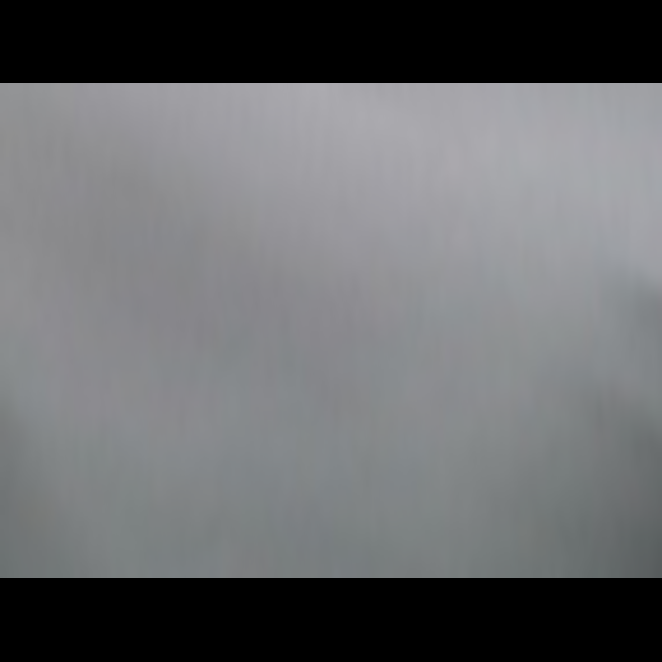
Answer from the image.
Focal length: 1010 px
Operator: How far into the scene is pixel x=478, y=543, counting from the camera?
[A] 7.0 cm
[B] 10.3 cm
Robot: B
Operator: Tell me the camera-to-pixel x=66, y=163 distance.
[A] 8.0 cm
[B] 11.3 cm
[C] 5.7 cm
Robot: B
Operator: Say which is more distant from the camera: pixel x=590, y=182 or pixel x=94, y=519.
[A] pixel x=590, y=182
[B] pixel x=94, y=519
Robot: A
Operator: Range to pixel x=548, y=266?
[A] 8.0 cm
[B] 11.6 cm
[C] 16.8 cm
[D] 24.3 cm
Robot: B
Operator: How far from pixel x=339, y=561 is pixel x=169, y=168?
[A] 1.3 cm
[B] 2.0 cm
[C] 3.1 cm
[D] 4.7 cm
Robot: D
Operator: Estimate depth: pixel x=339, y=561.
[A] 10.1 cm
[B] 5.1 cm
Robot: A
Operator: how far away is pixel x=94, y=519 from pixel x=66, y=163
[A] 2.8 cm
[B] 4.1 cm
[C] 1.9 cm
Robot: B
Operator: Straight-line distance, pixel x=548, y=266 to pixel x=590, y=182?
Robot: 1.3 cm.
